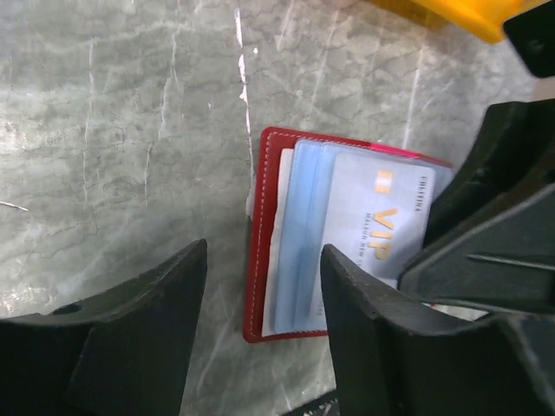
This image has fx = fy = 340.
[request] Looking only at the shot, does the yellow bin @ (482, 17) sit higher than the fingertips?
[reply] Yes
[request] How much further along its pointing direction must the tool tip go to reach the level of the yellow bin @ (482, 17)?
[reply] Roughly 0.149 m
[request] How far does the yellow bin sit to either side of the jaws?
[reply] Right by 0.134 m
